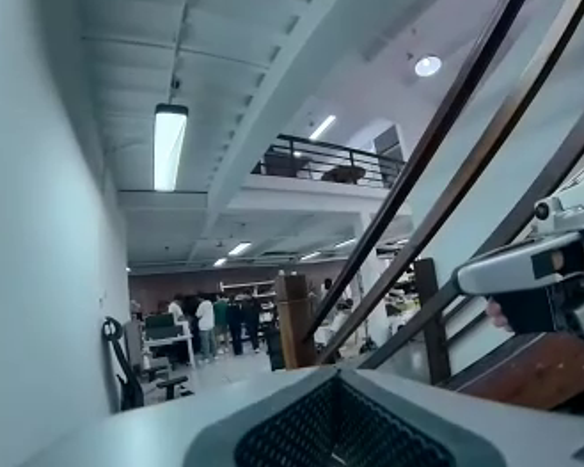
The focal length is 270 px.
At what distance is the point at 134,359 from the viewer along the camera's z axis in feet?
9.19

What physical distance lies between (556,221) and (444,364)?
8.438 ft

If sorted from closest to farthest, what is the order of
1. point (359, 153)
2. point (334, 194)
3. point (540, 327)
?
point (540, 327)
point (334, 194)
point (359, 153)

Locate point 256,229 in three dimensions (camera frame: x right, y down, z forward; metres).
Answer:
(-0.687, -0.070, 5.196)

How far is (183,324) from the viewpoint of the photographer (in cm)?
562.2

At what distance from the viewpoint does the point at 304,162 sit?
461.8cm

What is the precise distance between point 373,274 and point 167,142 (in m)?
3.62

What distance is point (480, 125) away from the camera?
6.053ft

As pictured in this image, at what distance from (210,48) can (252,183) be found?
93.75 inches

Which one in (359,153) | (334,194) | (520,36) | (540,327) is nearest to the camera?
(540,327)

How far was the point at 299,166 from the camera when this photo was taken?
457.7cm

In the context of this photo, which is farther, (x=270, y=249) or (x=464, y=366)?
(x=270, y=249)

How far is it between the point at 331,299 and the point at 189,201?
9.362ft

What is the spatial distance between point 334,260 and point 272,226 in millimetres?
1577

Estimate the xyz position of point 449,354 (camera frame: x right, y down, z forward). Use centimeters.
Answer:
(142.9, 112.8, 206.2)

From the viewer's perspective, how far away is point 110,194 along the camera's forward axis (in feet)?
8.88

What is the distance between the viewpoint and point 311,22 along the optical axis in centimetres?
117.1

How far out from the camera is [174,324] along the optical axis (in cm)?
562.1

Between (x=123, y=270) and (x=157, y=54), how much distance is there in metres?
3.04

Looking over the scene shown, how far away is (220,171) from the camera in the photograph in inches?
112.89

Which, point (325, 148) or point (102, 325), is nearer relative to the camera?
point (102, 325)

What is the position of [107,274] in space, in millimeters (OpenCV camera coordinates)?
(-1812, 383, 2406)

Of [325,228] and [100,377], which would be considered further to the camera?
[325,228]
